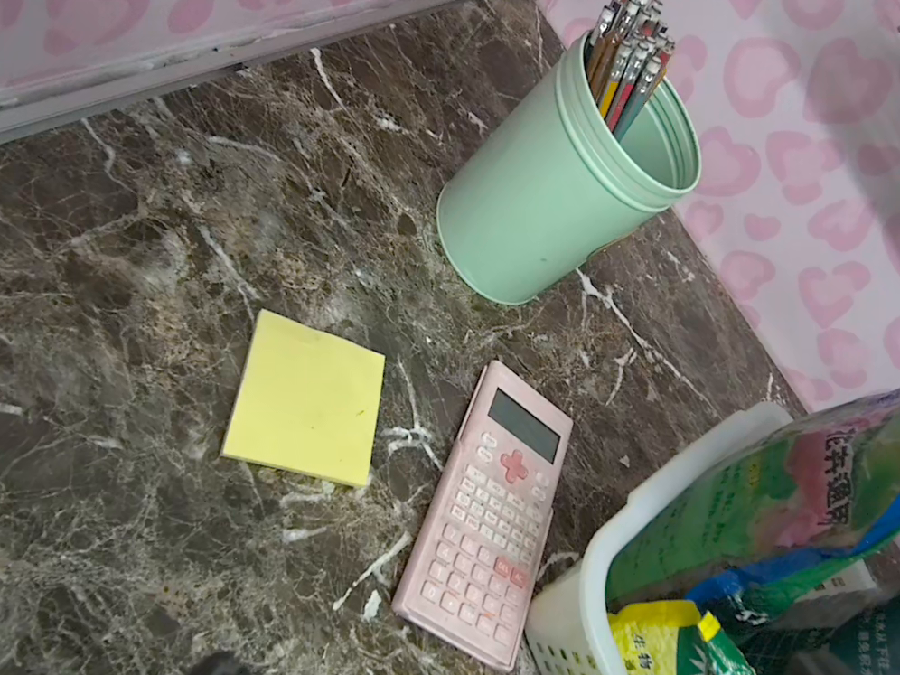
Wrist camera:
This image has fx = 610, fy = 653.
Prompt: Work out how long the pink calculator is.
Response: Somewhere around 16 centimeters.

Prompt: Hey, how wide's the yellow sticky note?
Response: 7 centimeters or so.

